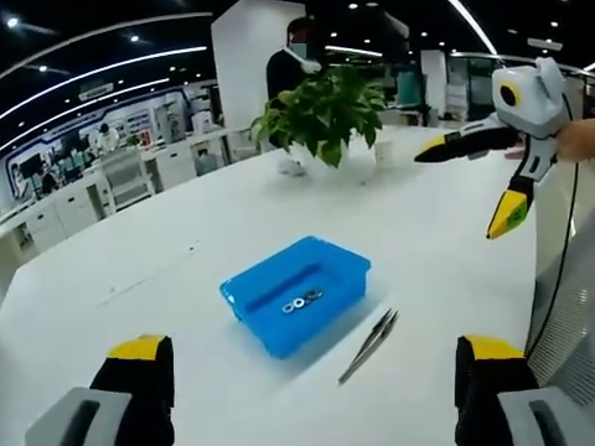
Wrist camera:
### What's the distance to the spot at (x=310, y=279) from the camera position? A rough figure will do. Answer in a sentence.
The distance between the lens and the spot at (x=310, y=279) is 39 centimeters.

### Which one is deeper in the image, the spot at (x=254, y=383) or the spot at (x=149, y=88)? Answer in a sentence.
Between the spot at (x=149, y=88) and the spot at (x=254, y=383), the one lying at greater depth is the spot at (x=149, y=88).

### Who is nearer to the camera, the spot at (x=312, y=160) or the spot at (x=415, y=57)? Answer in a sentence.
Comparing the spot at (x=312, y=160) with the spot at (x=415, y=57), the nearer to the camera is the spot at (x=312, y=160).

### Quick one: depth of the spot at (x=254, y=191)? A rough figure will do. Answer in a sentence.
The spot at (x=254, y=191) appears at a camera distance of 80 centimeters.

### Estimate depth: the spot at (x=265, y=35). A rough figure will do. Answer in a sentence.
The z-distance from the camera to the spot at (x=265, y=35) is 272 centimeters.

### How much is the distance from the spot at (x=254, y=191) to the spot at (x=415, y=57)? A rough figure will do. Answer in a sentence.
Between the spot at (x=254, y=191) and the spot at (x=415, y=57), the distance is 189 centimeters.

